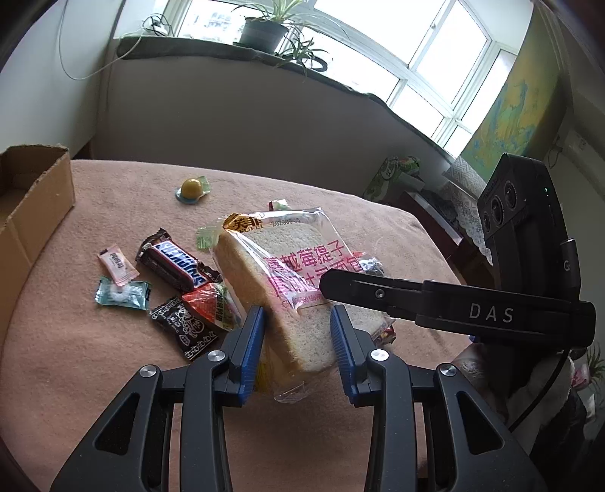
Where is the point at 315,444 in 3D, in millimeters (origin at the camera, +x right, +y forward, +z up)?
(12, 122, -136)

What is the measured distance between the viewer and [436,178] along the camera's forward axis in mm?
1069

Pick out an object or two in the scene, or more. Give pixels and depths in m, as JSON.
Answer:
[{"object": "bagged toast bread", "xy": [287, 280], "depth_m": 0.128}]

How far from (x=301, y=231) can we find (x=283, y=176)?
73.1cm

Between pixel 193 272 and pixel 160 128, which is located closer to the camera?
pixel 193 272

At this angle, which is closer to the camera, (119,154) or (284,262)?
(284,262)

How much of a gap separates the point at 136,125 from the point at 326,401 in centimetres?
80.1

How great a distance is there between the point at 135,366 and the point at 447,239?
92.2 cm

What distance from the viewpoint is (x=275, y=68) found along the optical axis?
1.715 feet

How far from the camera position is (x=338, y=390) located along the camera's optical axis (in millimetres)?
160

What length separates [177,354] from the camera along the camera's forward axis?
13.3 centimetres

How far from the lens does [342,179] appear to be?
939mm

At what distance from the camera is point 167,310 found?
14.9 centimetres

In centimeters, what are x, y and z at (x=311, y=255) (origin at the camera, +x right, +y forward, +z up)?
(0.8, 14.9, -0.3)

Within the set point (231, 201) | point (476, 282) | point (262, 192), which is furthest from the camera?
point (476, 282)

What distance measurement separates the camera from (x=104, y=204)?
183 mm

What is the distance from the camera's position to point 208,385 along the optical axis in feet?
0.204

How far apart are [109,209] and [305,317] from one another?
8.92 inches
